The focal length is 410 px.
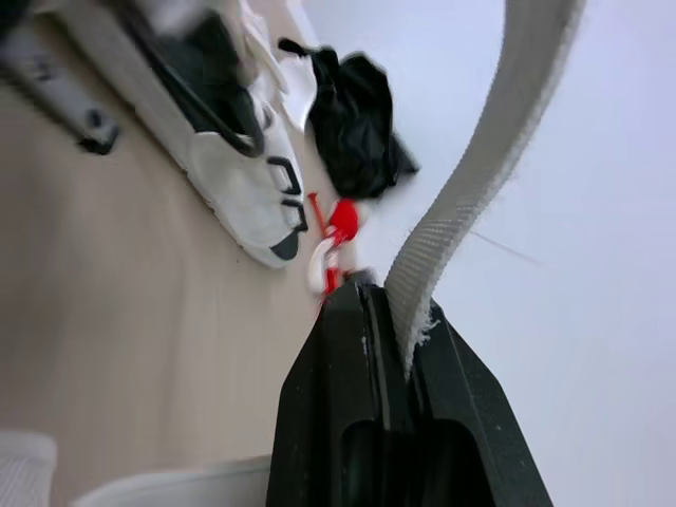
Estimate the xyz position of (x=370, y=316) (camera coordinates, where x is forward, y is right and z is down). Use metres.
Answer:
(0.071, 0.005, 0.010)

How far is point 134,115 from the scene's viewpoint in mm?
242

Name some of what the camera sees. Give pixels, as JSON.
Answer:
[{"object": "strap", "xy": [475, 180]}]

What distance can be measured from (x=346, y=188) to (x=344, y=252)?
12.4 cm

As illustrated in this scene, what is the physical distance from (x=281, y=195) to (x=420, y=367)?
23.8 cm

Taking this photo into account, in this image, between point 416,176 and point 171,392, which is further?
point 416,176

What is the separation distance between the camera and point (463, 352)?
66 mm

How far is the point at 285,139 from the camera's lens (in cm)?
27.5

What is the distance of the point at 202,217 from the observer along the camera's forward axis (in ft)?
0.970

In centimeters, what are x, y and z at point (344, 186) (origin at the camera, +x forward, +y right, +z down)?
(66.9, 1.0, -11.3)

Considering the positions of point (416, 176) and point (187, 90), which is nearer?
point (187, 90)

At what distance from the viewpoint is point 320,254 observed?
19.66 inches

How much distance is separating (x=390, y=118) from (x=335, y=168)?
124mm

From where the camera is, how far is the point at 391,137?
672 mm

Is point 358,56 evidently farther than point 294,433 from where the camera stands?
Yes

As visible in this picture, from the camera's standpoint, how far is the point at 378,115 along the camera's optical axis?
2.129ft

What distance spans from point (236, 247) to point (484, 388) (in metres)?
0.293

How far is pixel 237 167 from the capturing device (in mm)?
258
